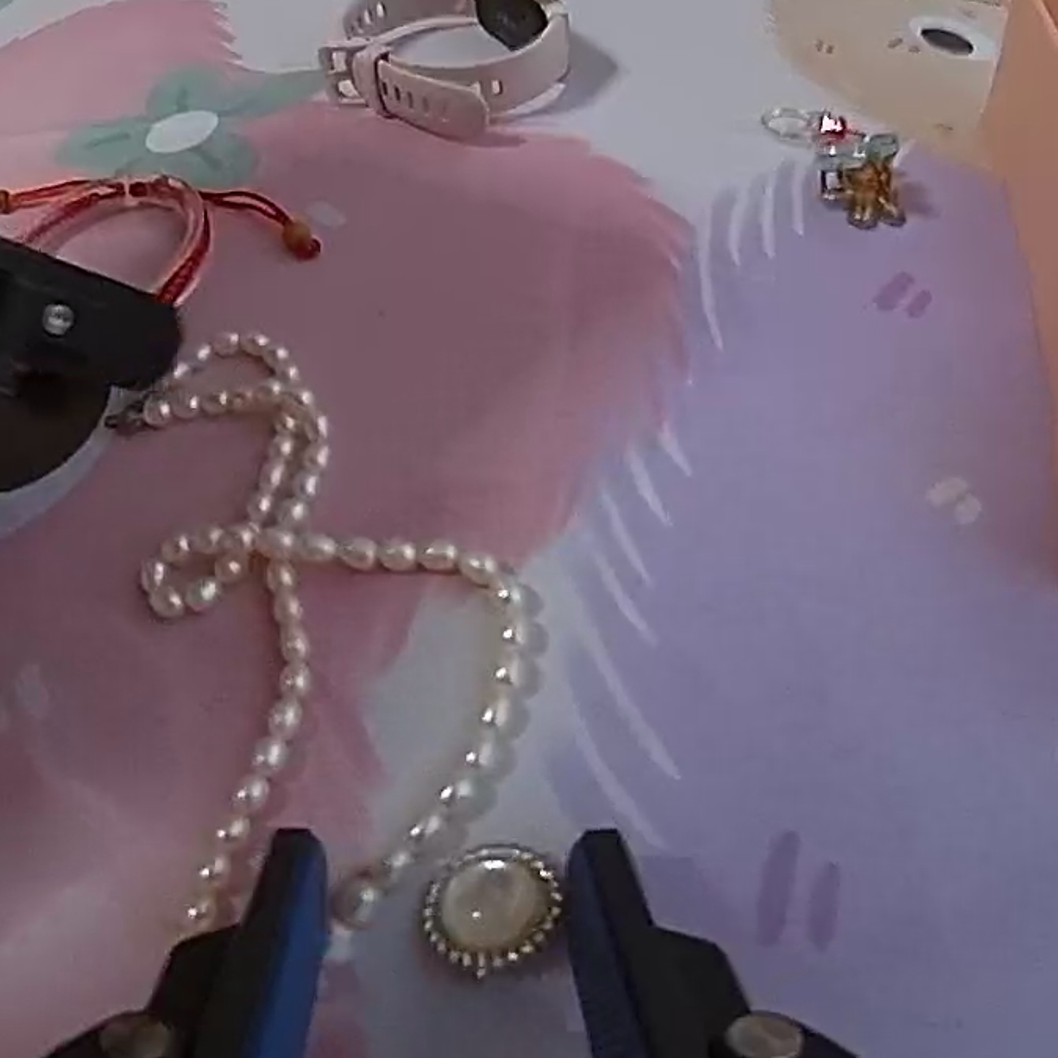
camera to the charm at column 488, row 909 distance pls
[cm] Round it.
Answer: Around 13 cm.
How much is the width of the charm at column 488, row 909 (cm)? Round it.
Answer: Around 2 cm.
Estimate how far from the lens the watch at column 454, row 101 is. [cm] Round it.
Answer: Around 21 cm.
